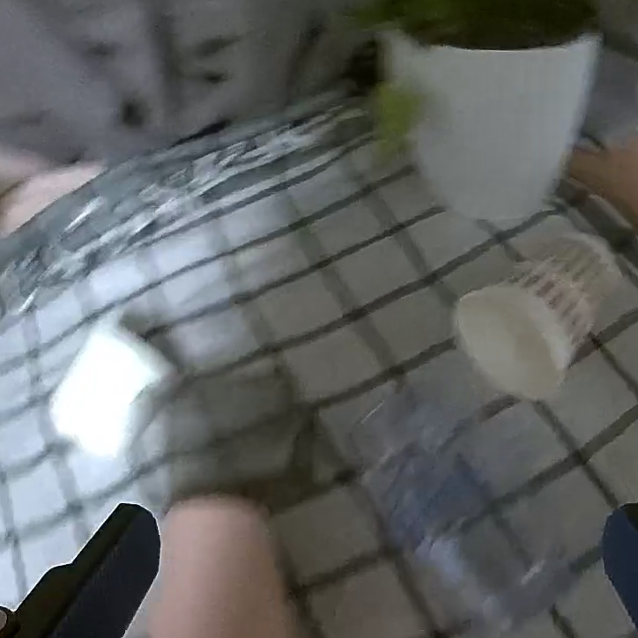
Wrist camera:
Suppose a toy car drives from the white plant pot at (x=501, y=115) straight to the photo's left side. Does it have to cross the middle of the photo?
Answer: yes
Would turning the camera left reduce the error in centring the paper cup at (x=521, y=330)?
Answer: no
